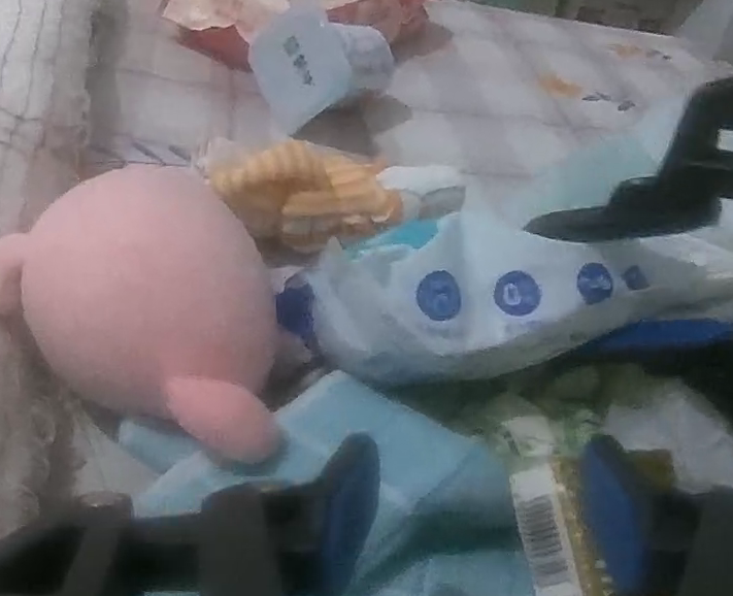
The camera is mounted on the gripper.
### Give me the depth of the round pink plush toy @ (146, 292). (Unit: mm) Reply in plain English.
Around 215 mm.

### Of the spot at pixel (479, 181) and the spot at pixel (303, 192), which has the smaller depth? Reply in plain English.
The closer one is the spot at pixel (303, 192).

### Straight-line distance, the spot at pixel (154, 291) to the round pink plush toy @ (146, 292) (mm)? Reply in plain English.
Straight line: 2 mm.

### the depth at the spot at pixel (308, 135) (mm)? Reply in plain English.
Depth: 436 mm.

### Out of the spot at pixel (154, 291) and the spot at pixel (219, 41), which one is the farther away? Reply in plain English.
Looks like the spot at pixel (219, 41).

